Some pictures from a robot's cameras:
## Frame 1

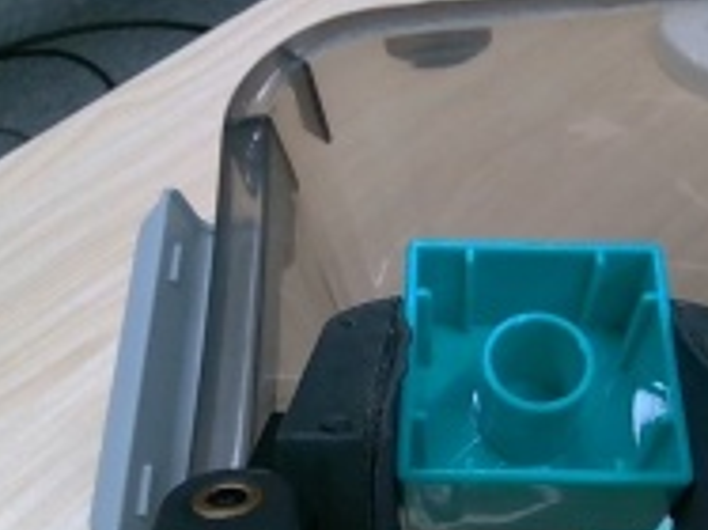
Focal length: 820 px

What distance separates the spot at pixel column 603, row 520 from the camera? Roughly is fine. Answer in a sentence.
From the lens, the spot at pixel column 603, row 520 is about 9 centimetres away.
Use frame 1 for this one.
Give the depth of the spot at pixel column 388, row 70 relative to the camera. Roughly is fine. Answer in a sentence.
The distance from the camera to the spot at pixel column 388, row 70 is 20 centimetres.
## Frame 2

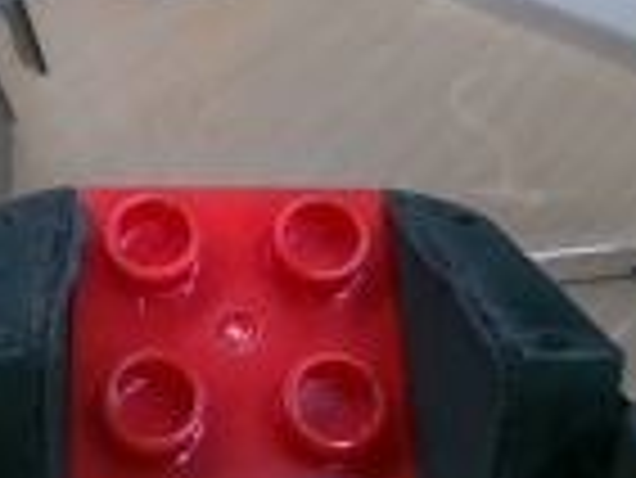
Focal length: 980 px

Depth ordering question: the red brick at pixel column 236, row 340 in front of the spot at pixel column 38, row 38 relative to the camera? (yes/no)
yes
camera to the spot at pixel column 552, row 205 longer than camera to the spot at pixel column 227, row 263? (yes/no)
yes
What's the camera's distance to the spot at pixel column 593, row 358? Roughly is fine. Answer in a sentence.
As far as I can tell, the spot at pixel column 593, row 358 is 8 centimetres from the camera.
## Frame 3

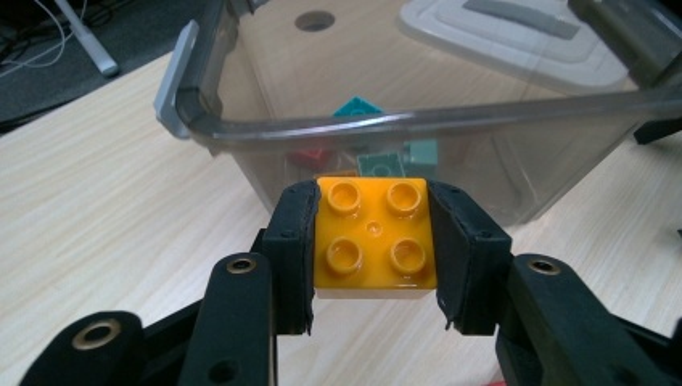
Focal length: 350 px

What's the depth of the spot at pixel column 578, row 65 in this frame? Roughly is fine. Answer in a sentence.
In camera coordinates, the spot at pixel column 578, row 65 has a depth of 23 centimetres.
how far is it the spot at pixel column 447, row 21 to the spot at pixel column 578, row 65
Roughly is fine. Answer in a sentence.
The distance of the spot at pixel column 447, row 21 from the spot at pixel column 578, row 65 is about 12 centimetres.
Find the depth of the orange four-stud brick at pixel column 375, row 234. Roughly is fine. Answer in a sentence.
The depth of the orange four-stud brick at pixel column 375, row 234 is 10 centimetres.
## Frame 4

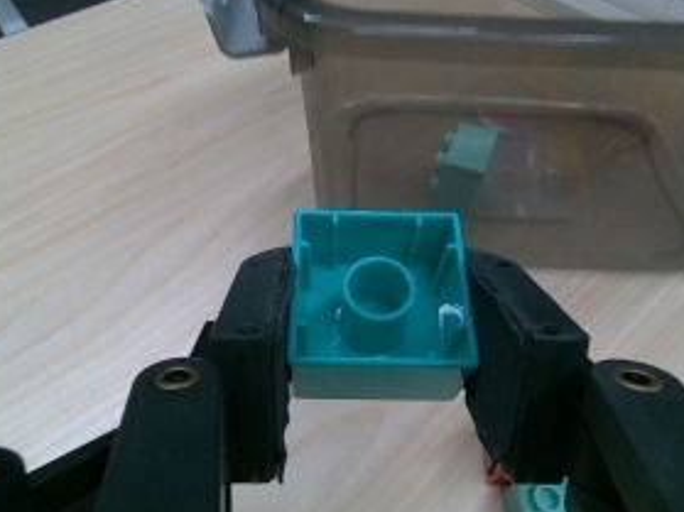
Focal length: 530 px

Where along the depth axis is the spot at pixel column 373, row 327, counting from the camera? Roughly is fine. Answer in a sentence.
The spot at pixel column 373, row 327 is at a depth of 9 centimetres.
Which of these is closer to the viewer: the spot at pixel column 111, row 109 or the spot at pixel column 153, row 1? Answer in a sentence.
Comparing how far the spot at pixel column 111, row 109 and the spot at pixel column 153, row 1 are from the camera, the nearer is the spot at pixel column 111, row 109.
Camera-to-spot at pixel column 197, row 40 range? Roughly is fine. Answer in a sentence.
The photo places the spot at pixel column 197, row 40 at a depth of 37 centimetres.
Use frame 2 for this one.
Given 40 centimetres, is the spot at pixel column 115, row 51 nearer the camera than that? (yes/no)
yes
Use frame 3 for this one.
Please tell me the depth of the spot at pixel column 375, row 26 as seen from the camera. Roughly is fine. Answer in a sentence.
The spot at pixel column 375, row 26 appears at a camera distance of 26 centimetres.
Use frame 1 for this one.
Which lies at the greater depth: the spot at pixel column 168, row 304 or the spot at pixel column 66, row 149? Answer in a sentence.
Measured from the camera, the farther of the spot at pixel column 168, row 304 and the spot at pixel column 66, row 149 is the spot at pixel column 66, row 149.
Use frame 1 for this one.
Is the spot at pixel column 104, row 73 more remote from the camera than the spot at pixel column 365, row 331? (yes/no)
yes
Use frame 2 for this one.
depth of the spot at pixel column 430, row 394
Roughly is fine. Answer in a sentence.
Looking through the camera, the spot at pixel column 430, row 394 is about 9 centimetres away.
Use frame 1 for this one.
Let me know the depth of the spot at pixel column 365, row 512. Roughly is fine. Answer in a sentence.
The estimated depth of the spot at pixel column 365, row 512 from the camera is 7 centimetres.
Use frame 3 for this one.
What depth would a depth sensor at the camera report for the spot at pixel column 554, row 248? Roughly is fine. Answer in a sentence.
The distance from the camera to the spot at pixel column 554, row 248 comes out to 24 centimetres.
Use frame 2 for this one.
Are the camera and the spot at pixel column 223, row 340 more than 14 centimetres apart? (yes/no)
no
